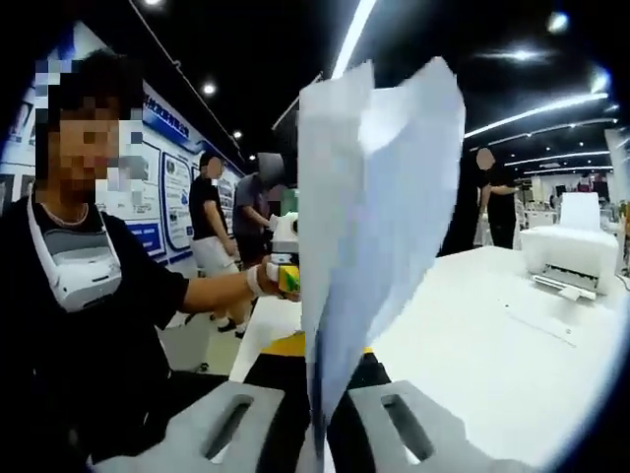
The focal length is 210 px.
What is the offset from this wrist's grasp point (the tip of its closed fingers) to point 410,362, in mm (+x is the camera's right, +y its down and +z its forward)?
(138, 135, 130)

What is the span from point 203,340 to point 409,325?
1125 mm

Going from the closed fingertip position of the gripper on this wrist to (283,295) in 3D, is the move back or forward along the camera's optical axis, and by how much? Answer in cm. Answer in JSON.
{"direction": "forward", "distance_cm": 22.7}

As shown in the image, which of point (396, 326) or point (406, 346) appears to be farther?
point (396, 326)

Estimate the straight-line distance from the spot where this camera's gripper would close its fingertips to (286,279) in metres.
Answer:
0.092

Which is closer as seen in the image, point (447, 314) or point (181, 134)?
point (447, 314)

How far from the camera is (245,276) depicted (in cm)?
41.4

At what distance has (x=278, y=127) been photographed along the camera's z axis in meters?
1.107

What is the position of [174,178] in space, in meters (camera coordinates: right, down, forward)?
(-1.613, -0.700, 1.917)

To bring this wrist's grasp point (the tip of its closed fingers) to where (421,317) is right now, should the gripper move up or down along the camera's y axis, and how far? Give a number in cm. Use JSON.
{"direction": "down", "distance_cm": 11.3}

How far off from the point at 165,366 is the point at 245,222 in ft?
5.796

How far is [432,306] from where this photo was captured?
16.52 inches

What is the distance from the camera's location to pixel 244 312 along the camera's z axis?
1903mm

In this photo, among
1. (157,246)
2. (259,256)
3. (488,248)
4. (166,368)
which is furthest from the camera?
(259,256)

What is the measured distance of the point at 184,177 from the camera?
2.163 meters

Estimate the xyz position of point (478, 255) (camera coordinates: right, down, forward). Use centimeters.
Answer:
(76.5, 7.5, 74.6)

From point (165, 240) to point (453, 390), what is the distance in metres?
2.288

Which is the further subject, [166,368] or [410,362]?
[166,368]

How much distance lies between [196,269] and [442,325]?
8.748 feet

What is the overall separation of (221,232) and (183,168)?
134.9cm

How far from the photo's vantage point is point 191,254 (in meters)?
2.241

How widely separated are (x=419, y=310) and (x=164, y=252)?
2.142m

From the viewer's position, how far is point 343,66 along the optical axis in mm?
1619

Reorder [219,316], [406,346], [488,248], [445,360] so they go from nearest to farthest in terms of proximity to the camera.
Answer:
1. [445,360]
2. [406,346]
3. [488,248]
4. [219,316]

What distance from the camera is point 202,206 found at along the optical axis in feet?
5.003

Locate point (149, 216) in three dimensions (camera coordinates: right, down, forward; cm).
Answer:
(-151.3, -21.3, 143.9)

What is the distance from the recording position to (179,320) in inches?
67.98
